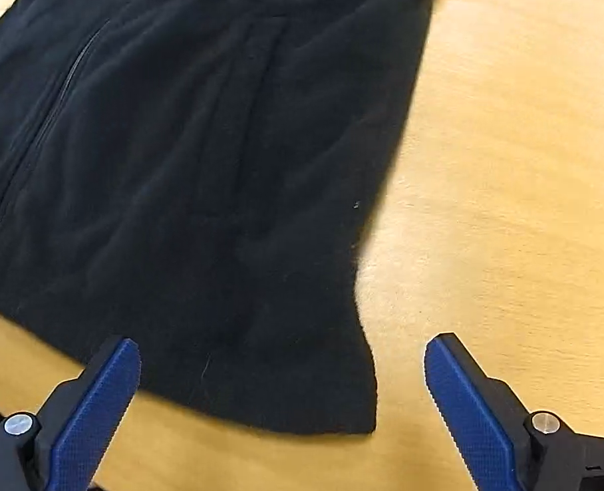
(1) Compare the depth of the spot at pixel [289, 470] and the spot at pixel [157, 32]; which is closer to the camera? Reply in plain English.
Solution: The spot at pixel [289, 470] sits closer.
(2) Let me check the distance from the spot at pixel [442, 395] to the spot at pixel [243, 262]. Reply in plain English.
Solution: Approximately 13.1 cm.
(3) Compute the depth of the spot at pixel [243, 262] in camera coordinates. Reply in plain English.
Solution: Roughly 21.0 cm.
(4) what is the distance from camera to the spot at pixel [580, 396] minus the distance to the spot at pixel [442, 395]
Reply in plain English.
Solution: It's 6.2 cm deeper.
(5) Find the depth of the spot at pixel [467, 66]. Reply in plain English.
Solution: The spot at pixel [467, 66] sits about 24.4 cm away.
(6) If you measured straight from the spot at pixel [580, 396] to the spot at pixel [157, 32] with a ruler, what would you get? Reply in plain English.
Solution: approx 35.9 cm
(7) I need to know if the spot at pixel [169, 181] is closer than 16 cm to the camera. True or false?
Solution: false
